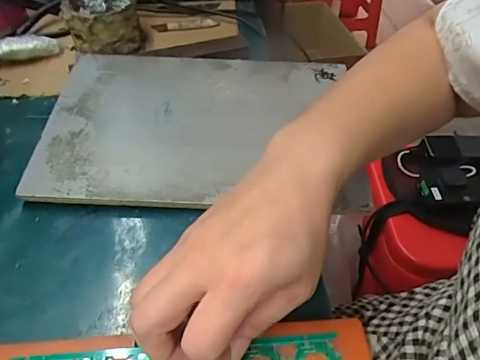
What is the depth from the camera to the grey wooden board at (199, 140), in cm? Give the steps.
Edges: (17, 194), (343, 67)
Real span across the line of sight ≈ 34.2 cm
Apparent span = sqrt((343 - 17)^2 + (194 - 67)^2) = 350 px
Focal length ≈ 410 px
Depth = focal length * real span / apparent span = 410 * 34.2 / 350 = 40.1 cm
